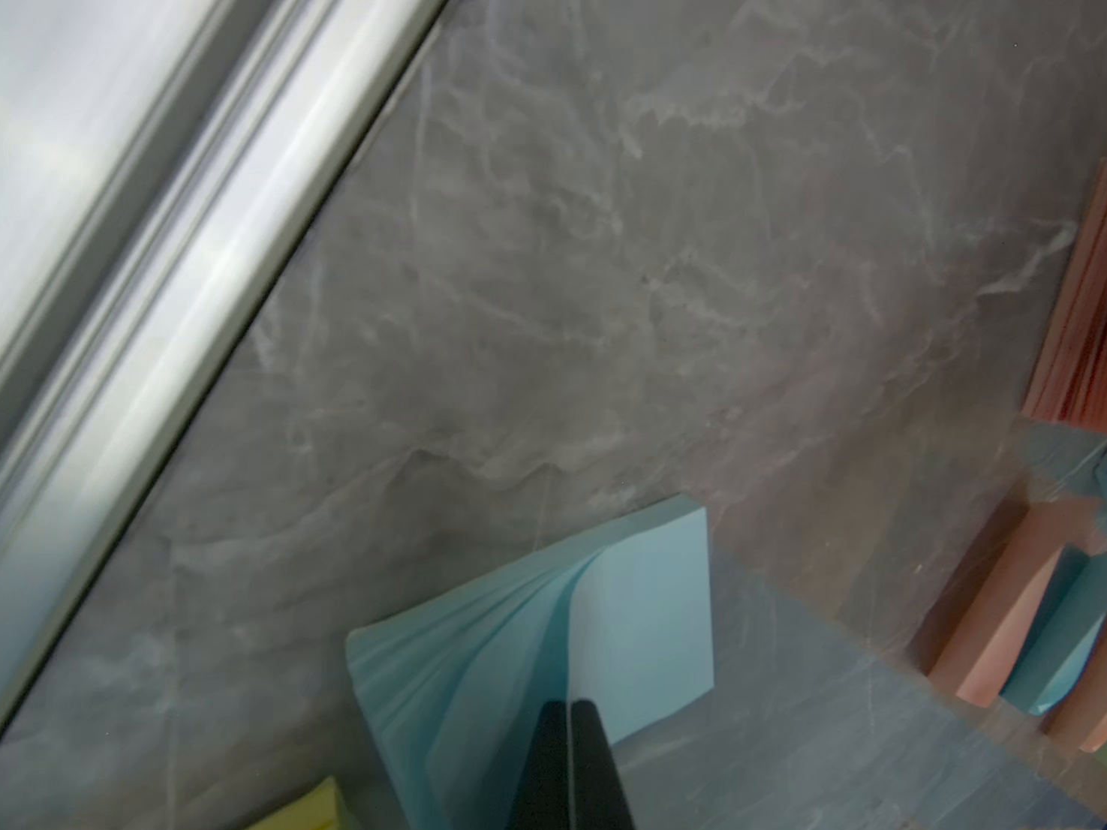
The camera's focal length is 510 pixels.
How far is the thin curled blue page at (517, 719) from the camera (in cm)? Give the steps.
Physical size ≈ 8.0 cm
Edge pixels: (389, 775), (711, 636)
Size in the image = √((711 - 389)² + (775 - 636)²) = 351 px
Depth = focal length × physical size / size in the image = 510 × 8.0 / 351 = 11.6 cm
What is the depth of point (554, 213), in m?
0.089
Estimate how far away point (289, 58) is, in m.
0.070
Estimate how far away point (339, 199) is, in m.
0.076
